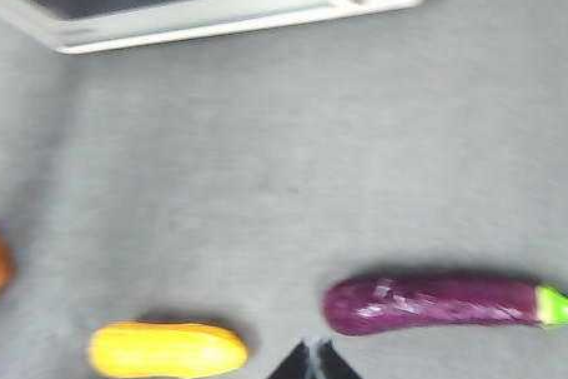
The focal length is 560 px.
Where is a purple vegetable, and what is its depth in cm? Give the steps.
Location: (362, 304)
Edge pixels: (323, 307), (563, 296)
Span in the image = √((563 − 323)² + (307 − 296)²) = 240 px
True span ≈ 15.3 cm
Depth = focal length × true span ÷ span in the image = 560 × 15.3 ÷ 240 = 35.7 cm
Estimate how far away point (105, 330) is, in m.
0.455
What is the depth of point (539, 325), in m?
0.349
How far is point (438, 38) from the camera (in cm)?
43.4
